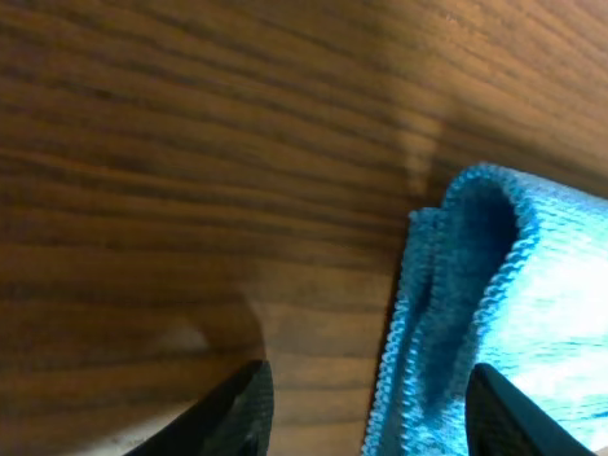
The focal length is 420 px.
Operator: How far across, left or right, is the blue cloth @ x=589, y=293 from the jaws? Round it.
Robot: Right: 3 inches
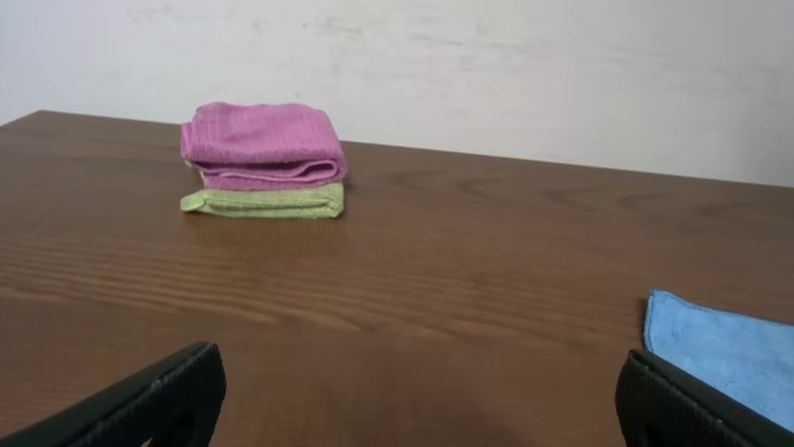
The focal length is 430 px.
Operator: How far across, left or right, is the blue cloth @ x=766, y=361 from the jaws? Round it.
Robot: Right: 11 inches
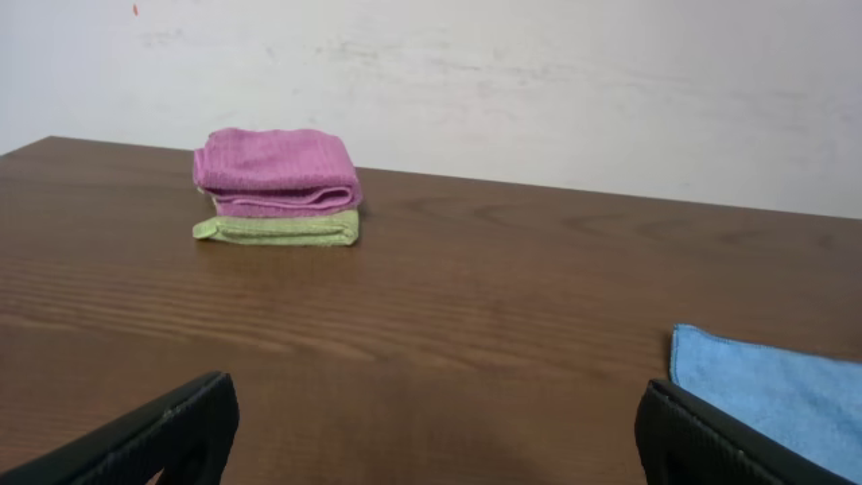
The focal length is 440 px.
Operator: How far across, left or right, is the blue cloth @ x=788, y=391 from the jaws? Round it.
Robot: Right: 11 inches
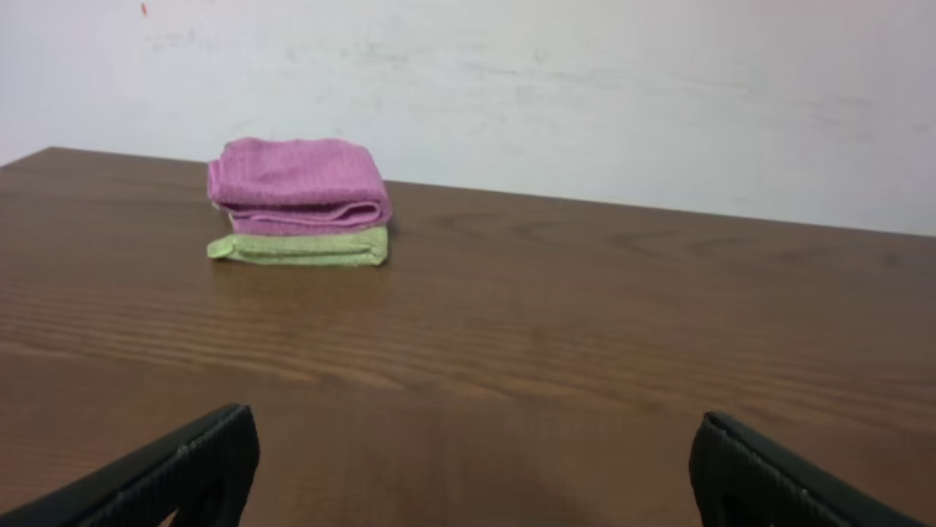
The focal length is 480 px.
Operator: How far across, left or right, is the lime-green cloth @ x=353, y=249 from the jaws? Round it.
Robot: Left: 4 inches
